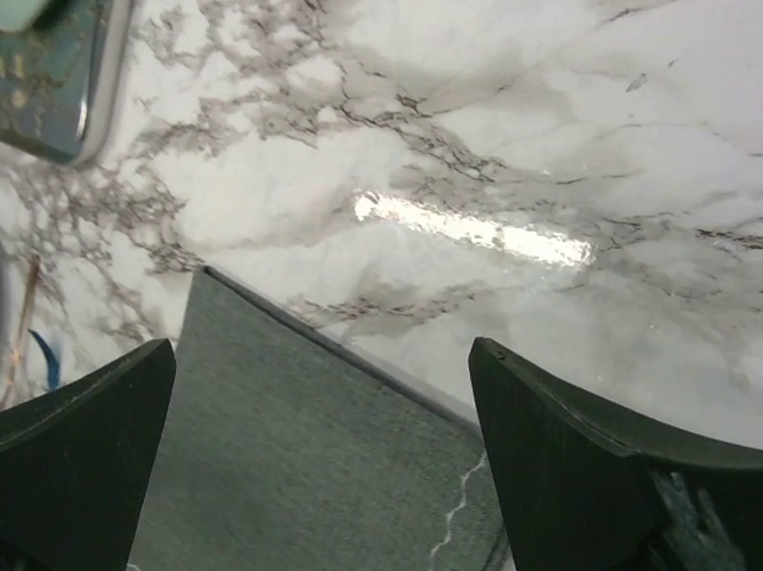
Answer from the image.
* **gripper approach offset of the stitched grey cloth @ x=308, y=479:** 3 centimeters.
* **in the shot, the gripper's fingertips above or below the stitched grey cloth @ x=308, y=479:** Above.
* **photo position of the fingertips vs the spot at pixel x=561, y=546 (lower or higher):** Higher.
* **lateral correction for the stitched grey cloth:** Left.
